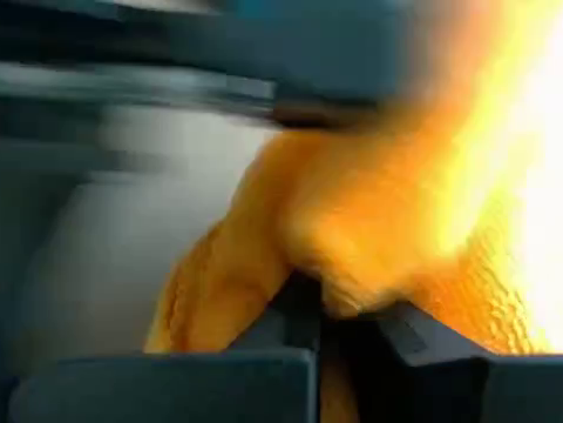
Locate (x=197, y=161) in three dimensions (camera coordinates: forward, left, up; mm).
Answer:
(144, 31, 19)

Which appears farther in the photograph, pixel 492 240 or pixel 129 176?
pixel 129 176

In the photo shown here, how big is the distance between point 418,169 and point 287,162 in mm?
30

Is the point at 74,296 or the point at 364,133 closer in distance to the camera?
the point at 364,133

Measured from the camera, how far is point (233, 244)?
9.1cm

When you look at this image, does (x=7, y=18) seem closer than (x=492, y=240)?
Yes

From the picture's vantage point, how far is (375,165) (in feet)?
0.277

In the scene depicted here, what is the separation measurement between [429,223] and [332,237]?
23 mm

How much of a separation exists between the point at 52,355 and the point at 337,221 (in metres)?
0.083

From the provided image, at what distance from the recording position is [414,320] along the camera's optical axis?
0.068m

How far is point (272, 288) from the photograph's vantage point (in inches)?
3.45

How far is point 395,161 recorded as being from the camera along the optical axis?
0.085 meters

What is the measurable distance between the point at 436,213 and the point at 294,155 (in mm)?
35

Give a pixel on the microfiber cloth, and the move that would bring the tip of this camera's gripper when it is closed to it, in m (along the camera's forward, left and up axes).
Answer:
[397, 223], offset (-0.026, -0.009, 0.016)

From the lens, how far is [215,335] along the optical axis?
89 mm

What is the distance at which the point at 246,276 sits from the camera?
0.294 ft

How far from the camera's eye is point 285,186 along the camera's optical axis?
0.291 ft

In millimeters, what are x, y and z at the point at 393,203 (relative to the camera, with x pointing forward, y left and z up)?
(83, -25, 2)
